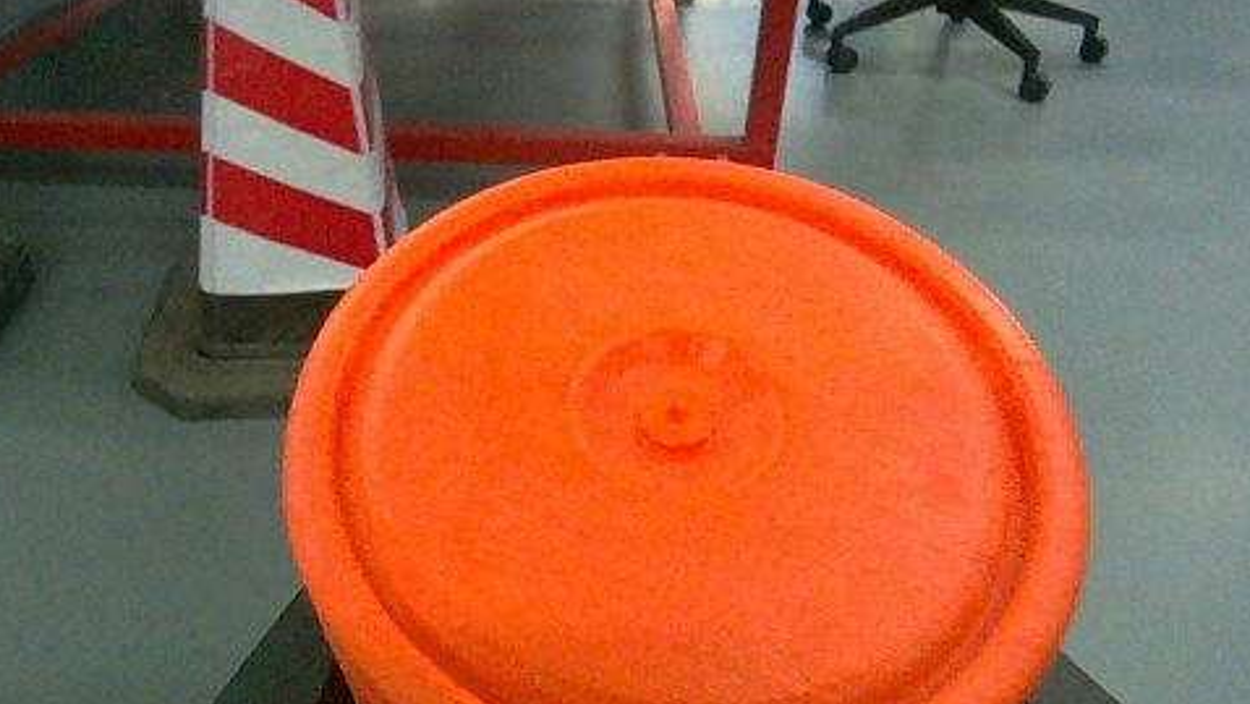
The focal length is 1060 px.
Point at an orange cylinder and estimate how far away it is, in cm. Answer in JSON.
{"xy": [686, 532], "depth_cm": 6.3}
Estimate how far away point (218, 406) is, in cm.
108.1
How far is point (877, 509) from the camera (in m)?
0.063
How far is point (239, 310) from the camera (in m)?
1.115
